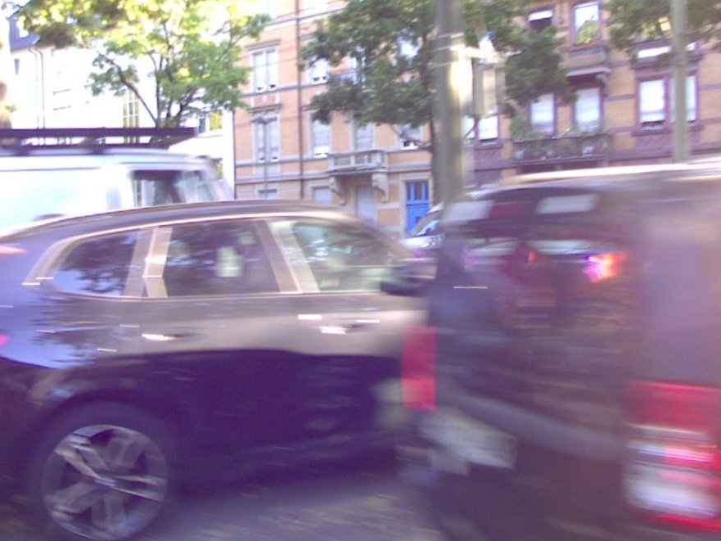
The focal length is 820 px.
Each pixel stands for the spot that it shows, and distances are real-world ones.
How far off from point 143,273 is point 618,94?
32.4m

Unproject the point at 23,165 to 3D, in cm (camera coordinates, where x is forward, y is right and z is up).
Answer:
(593, -254, 77)

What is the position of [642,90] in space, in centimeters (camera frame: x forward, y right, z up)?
(3310, 1109, 693)

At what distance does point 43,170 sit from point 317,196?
8.57 ft

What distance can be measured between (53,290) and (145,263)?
45 centimetres

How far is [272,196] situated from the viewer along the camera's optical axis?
188 inches

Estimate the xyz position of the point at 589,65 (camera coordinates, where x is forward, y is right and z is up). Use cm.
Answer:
(3387, 925, 815)

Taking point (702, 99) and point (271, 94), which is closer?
point (702, 99)

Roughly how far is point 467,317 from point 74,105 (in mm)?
52947

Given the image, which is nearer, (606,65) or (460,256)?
(460,256)

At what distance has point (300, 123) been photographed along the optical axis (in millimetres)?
42038

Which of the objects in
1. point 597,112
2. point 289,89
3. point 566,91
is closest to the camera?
point 566,91

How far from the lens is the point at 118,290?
3859mm

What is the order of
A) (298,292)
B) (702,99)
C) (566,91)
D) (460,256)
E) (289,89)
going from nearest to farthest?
(460,256), (298,292), (566,91), (702,99), (289,89)

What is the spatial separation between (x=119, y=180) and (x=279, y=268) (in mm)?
2521

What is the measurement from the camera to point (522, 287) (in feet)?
9.20

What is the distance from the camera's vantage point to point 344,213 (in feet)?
14.7

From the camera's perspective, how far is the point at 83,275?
4.01 meters

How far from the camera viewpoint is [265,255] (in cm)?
423

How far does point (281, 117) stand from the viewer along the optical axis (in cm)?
4248

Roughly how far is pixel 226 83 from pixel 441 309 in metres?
23.2

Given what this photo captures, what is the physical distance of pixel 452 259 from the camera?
308 centimetres

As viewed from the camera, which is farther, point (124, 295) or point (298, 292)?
point (298, 292)
